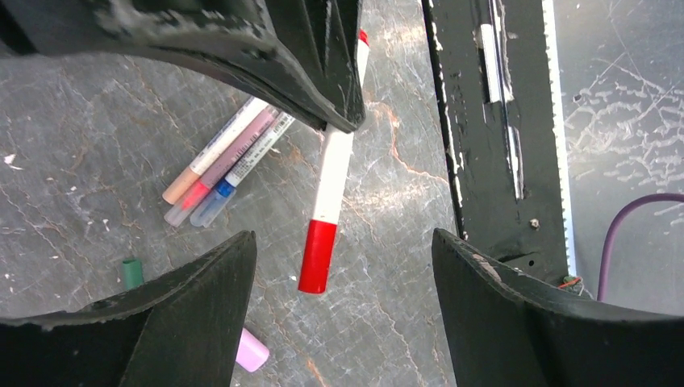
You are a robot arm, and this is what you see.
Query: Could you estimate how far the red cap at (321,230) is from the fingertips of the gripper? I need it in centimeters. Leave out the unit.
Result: 1.0
